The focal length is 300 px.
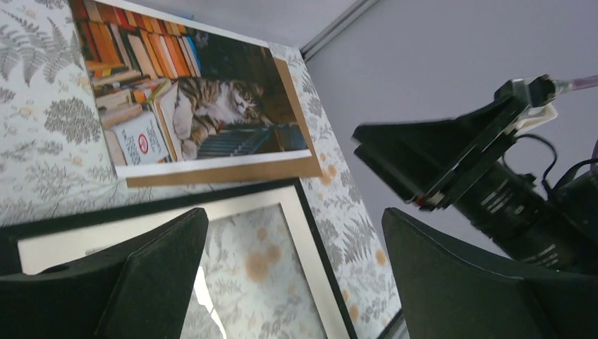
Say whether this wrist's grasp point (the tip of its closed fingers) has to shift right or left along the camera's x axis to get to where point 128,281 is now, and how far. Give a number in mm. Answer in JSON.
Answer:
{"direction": "left", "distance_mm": 44}

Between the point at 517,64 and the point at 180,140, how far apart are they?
2.093ft

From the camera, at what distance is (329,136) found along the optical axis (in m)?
0.77

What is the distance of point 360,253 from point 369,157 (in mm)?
394

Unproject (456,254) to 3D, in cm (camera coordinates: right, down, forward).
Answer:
(4.5, 2.3, 8.6)

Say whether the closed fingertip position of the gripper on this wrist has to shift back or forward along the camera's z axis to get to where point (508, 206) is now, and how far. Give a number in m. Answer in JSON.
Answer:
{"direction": "forward", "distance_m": 0.101}

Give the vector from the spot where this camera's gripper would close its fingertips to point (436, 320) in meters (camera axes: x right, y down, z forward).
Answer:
(0.044, 0.027, -0.057)

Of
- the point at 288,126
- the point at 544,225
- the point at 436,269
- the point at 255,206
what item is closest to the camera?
the point at 436,269

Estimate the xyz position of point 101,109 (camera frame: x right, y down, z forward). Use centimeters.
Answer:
(-26.2, -8.4, 39.7)

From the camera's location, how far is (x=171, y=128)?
462mm

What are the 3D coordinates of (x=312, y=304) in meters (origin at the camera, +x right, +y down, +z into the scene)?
(0.020, 0.230, 0.528)

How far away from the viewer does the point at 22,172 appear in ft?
1.04

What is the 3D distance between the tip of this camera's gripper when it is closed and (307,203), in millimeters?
452

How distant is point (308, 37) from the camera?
2.671 feet

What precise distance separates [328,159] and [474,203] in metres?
0.48

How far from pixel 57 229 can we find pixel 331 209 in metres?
0.48

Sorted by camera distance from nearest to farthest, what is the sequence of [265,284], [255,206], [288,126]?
[265,284]
[255,206]
[288,126]

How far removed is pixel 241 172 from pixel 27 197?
0.28m

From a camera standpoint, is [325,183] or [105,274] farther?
[325,183]

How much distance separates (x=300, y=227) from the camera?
575mm

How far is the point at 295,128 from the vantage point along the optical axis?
2.233ft

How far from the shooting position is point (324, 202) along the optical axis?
0.66 meters

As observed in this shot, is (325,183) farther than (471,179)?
Yes

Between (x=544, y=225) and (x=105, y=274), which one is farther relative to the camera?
(x=544, y=225)

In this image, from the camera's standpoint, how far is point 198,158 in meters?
0.47

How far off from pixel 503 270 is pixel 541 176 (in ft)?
2.19

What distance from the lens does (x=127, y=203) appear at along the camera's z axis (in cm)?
38.0
